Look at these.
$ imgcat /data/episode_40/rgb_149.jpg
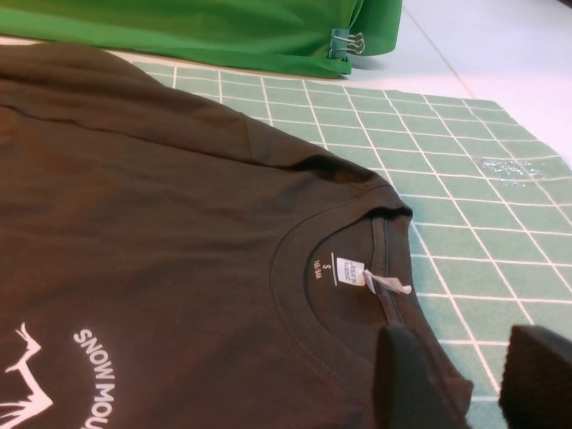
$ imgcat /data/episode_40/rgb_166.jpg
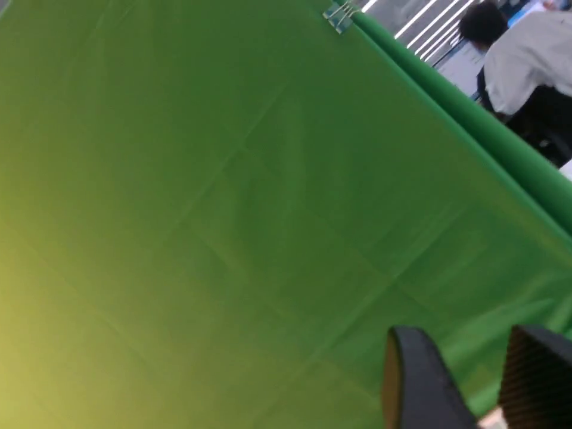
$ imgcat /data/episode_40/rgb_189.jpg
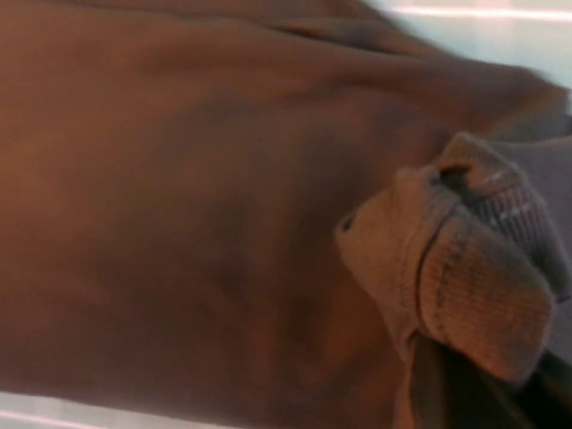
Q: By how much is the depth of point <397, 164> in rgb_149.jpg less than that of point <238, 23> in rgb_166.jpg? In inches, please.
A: 6
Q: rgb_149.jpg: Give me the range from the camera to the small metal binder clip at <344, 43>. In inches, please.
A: 27
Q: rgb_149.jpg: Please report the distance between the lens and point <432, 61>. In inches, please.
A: 33
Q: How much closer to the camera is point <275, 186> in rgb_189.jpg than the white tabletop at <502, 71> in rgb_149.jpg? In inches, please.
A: 22
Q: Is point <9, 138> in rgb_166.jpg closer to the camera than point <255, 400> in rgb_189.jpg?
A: Nope.
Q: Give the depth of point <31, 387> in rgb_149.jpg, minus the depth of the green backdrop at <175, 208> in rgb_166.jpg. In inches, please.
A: -19
